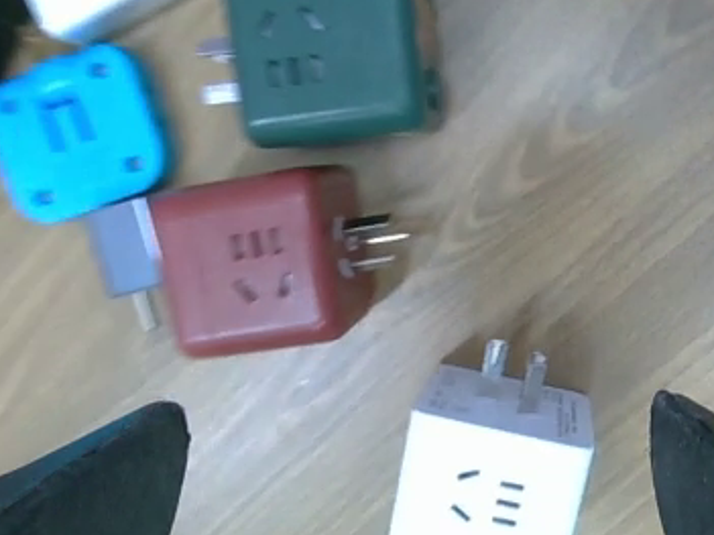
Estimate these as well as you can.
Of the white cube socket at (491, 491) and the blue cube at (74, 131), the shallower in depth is the white cube socket.
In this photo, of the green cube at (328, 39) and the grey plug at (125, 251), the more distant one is the grey plug.
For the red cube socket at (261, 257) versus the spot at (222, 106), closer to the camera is the red cube socket at (261, 257).
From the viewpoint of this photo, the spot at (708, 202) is 0.28 m away.
